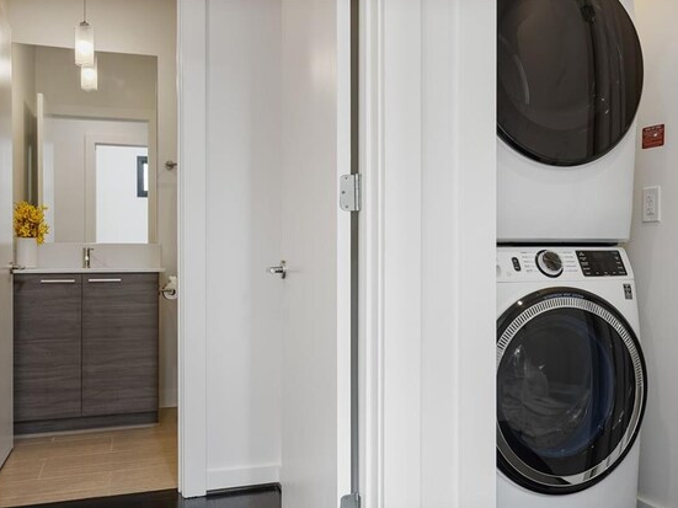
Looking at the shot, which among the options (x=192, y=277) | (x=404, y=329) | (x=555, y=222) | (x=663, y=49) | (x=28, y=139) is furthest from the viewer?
(x=28, y=139)

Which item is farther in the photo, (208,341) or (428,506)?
(208,341)

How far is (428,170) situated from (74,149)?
3039 mm

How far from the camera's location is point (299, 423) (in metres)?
1.87

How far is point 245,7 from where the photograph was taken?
2549 mm

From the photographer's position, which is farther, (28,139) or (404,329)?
(28,139)

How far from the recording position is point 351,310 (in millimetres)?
1496

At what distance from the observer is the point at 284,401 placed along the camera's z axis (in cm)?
212

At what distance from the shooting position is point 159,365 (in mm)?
3593

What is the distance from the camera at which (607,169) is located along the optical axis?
1759 mm

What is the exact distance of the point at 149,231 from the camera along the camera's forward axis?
12.4 feet

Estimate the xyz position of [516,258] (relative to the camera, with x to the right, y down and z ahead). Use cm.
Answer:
(51, 1, 166)

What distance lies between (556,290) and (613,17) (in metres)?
0.86

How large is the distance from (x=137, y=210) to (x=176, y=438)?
150 centimetres

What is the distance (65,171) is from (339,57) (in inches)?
112

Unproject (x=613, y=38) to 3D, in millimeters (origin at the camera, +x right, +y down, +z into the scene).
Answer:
(840, -659, 1755)

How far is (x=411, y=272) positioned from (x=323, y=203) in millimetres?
332

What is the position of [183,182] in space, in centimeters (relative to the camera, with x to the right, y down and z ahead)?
(-66, -31, 245)

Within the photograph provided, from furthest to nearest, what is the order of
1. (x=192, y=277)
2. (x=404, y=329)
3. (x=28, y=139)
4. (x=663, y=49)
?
(x=28, y=139), (x=192, y=277), (x=663, y=49), (x=404, y=329)

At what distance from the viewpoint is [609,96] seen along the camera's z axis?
1.75m

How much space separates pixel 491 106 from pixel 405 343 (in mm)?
648

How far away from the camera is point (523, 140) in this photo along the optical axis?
1651mm
